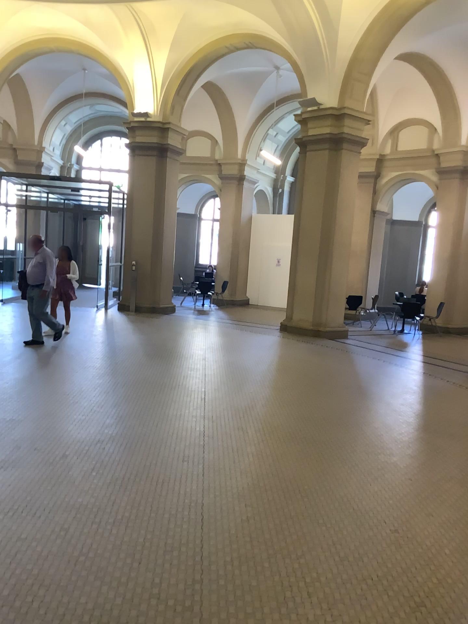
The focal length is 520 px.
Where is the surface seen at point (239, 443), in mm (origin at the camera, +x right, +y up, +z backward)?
(49, -1164, -4359)

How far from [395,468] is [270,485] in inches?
43.9

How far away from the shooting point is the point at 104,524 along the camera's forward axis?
9.76 ft

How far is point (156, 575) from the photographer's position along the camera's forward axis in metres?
2.54

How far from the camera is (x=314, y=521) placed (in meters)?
3.15

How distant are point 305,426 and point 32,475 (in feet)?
8.05

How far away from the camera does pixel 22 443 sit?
4.05m

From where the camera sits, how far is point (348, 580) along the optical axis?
2.61 metres

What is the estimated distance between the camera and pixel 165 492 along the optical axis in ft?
11.2

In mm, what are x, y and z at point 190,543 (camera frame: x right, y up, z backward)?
(-235, -1305, -2838)

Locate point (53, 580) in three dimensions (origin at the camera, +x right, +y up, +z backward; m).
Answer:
(-0.85, -1.30, -2.45)

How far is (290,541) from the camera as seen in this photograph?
2.92m

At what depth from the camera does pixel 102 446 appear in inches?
163

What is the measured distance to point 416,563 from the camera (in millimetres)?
2807
